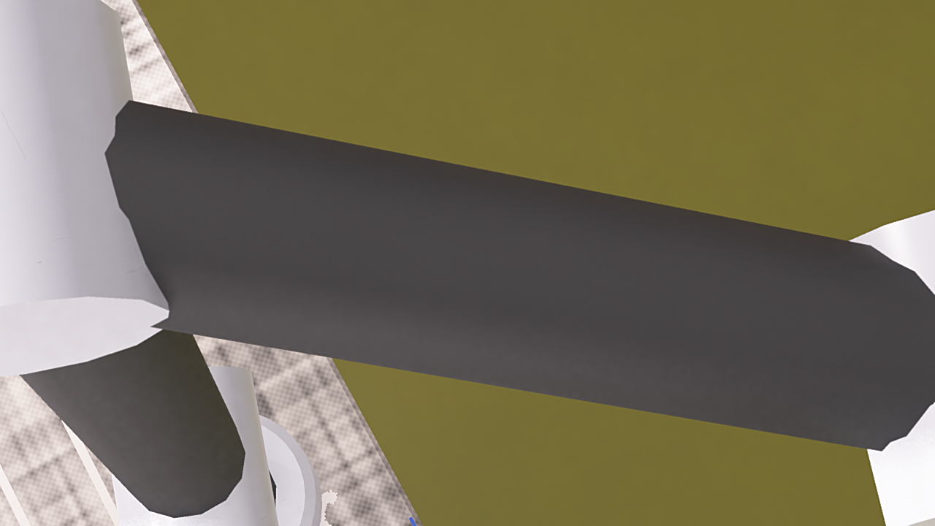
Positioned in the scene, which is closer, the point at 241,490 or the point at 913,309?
the point at 913,309

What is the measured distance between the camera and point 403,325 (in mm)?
395

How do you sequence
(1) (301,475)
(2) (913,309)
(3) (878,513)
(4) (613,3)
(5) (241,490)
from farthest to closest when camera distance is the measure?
(4) (613,3), (3) (878,513), (1) (301,475), (5) (241,490), (2) (913,309)

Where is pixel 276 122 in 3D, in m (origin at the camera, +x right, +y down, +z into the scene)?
(-0.167, -0.123, 1.777)

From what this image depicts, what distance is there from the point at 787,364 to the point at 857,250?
32mm

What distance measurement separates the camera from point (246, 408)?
0.74 meters

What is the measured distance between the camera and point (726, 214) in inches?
68.76

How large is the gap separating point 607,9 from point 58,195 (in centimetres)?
145.4

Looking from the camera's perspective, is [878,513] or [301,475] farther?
[878,513]

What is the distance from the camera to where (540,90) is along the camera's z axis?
5.832 ft

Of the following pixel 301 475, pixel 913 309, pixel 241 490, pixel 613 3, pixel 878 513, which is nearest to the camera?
pixel 913 309

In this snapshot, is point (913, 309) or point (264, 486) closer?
point (913, 309)

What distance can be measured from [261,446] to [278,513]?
91mm

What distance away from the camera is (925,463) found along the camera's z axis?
42.1 centimetres

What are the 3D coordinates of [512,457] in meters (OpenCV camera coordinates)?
(0.038, 0.163, 1.702)

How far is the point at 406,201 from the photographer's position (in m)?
0.39

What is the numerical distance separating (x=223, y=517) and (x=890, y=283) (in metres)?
0.35

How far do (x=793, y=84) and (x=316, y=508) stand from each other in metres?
1.03

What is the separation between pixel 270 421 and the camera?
2.750ft

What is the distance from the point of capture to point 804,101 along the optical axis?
1.77 meters

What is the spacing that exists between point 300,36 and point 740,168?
402 mm

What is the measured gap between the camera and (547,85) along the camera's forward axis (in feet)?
5.83

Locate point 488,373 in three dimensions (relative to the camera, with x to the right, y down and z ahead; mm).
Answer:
(4, 22, 407)
